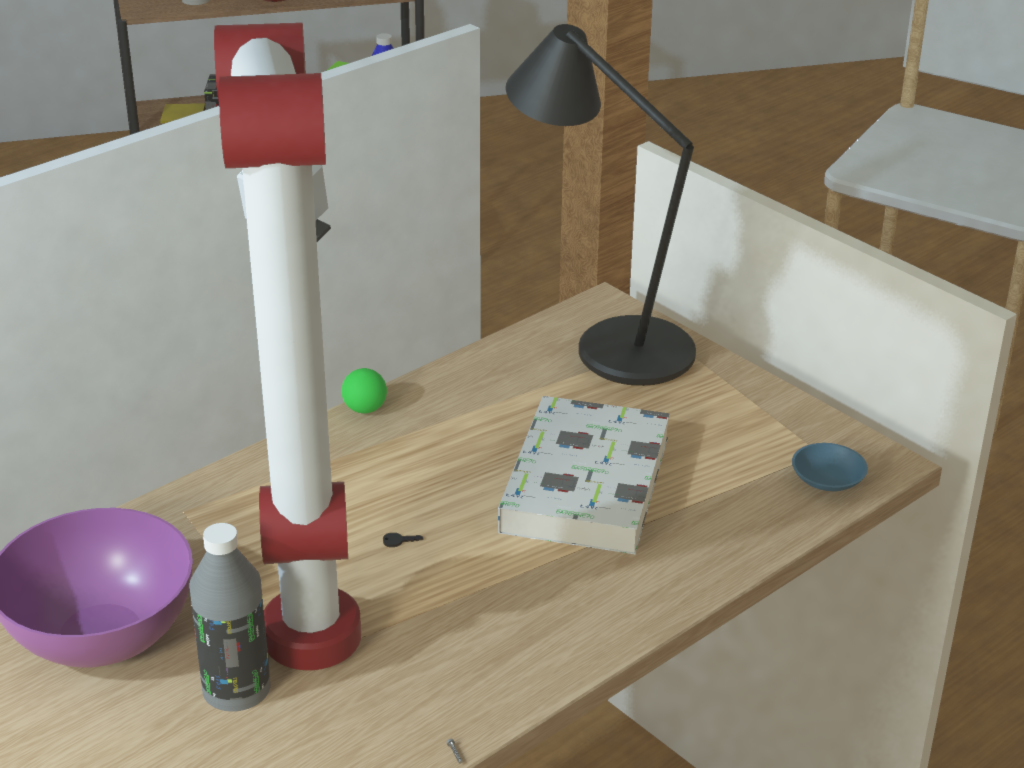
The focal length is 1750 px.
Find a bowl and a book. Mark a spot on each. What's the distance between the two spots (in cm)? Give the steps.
Bowl: pixel (829, 466), depth ≈ 199.7 cm
Book: pixel (585, 475), depth ≈ 192.5 cm
Difference across the image ≈ 28.1 cm
Depth difference = 199.7 - 192.5 = 7.2 cm
Total distance = sqrt(difference across the image^2 + depth difference^2) = sqrt(28.1^2 + 7.2^2) = 29.0 cm
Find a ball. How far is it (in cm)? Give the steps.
Location: (364, 390)
Opposite edges: (348, 375), (380, 406)
Span in pixels = sqrt((380 - 348)^2 + (406 - 375)^2) = 45 px
Actual span ≈ 5.2 cm
Depth = focal length * actual span / span in pixels = 1750 * 5.2 / 45 = 202.2 cm
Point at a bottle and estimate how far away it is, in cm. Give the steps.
Location: (229, 624)
Opposite edges: (194, 620), (263, 613)
Span in pixels = sqrt((263 - 194)^2 + (620 - 613)^2) = 69 px
Actual span ≈ 6.3 cm
Depth = focal length * actual span / span in pixels = 1750 * 6.3 / 69 = 159.8 cm
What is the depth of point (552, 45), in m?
2.051
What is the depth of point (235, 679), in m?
1.646
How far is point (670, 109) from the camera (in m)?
4.727
